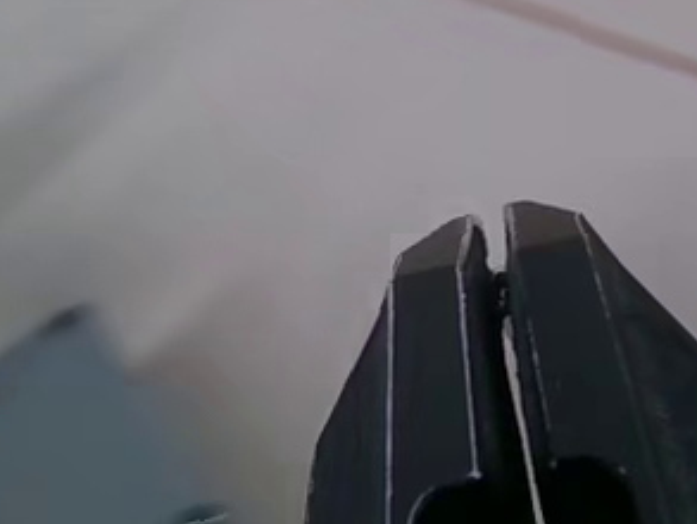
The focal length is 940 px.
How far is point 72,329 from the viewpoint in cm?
18.1

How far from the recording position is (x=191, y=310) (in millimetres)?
224

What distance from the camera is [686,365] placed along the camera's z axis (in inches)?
2.75

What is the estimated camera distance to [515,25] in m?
0.28

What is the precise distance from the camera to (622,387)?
0.216 ft

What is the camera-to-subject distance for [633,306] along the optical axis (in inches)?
2.93

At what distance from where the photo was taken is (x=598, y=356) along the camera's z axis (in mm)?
69

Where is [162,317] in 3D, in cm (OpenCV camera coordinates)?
(-4.3, 1.3, 22.3)

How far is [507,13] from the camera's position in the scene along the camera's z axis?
282 mm

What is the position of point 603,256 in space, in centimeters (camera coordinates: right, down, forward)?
(2.2, -0.1, 8.1)

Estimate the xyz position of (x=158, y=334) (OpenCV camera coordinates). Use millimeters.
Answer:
(-43, 16, 219)

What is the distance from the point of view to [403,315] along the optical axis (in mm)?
80
